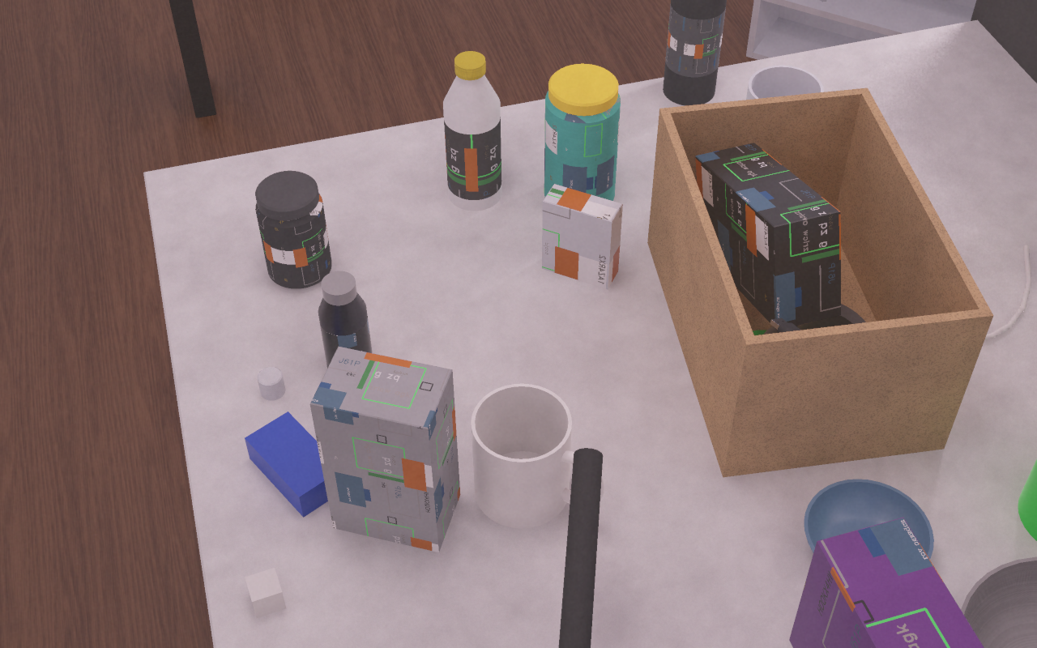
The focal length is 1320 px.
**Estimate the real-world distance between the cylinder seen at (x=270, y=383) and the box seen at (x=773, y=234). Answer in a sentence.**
The distance is about 0.46 meters.

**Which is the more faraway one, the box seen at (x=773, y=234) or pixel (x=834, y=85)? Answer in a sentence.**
That's pixel (x=834, y=85).

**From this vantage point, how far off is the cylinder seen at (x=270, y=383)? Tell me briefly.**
1.19 meters.

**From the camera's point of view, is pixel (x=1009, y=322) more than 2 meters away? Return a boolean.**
false

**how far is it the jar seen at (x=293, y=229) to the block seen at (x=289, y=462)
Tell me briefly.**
About 0.24 meters apart.

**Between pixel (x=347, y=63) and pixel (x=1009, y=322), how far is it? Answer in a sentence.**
My estimate is 2.14 meters.

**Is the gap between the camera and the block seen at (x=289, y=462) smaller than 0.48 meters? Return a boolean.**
false

